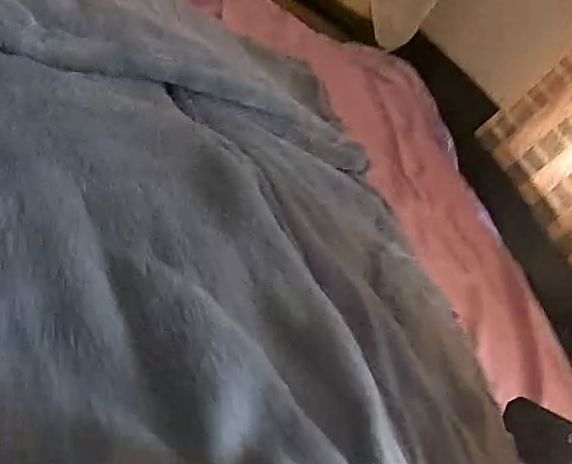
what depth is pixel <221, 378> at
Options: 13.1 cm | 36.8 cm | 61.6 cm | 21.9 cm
13.1 cm
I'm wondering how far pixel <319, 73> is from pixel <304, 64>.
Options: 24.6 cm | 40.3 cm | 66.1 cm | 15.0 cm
15.0 cm
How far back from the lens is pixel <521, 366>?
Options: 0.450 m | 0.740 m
0.450 m
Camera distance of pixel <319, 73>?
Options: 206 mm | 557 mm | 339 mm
557 mm
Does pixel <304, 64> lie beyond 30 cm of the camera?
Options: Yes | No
Yes
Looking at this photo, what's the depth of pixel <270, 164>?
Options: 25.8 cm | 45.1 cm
25.8 cm
